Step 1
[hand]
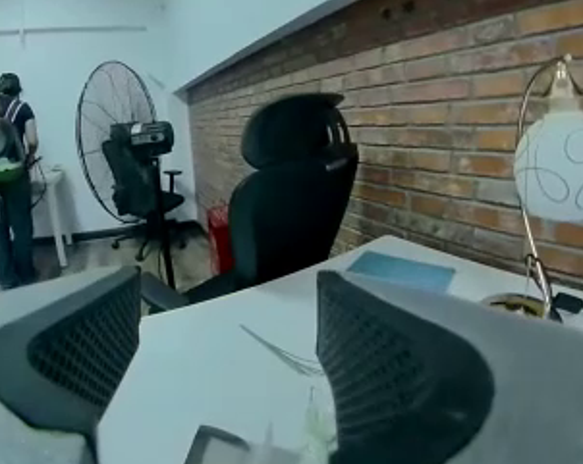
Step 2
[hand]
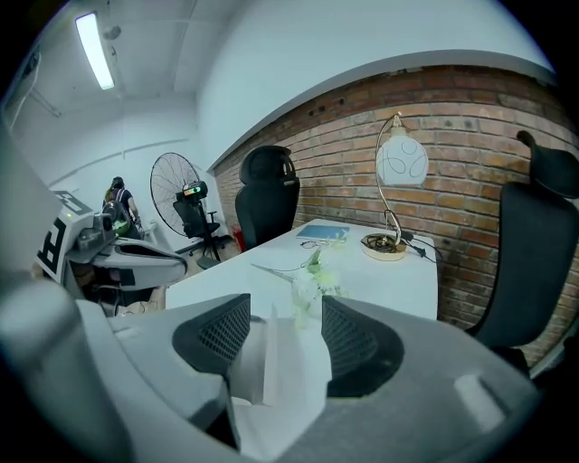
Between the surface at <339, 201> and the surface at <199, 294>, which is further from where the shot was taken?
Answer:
The surface at <339, 201>.
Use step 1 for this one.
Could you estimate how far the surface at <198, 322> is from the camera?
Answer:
About 56.1 cm.
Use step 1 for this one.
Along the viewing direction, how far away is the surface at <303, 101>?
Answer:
Maybe 59.6 cm.
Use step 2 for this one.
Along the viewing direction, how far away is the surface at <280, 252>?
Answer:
51.2 cm, roughly.
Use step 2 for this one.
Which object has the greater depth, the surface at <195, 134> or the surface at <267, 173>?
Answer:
It's the surface at <195, 134>.
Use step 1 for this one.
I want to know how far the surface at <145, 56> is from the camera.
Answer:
Maybe 226.5 cm.
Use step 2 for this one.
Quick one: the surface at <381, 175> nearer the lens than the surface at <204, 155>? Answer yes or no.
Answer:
Yes
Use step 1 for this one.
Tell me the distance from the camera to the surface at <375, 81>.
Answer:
About 80.0 cm from the camera.
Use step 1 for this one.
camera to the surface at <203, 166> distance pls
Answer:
Close to 244.1 cm.
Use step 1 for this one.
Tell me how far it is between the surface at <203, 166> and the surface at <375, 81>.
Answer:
They're about 193.9 cm apart.
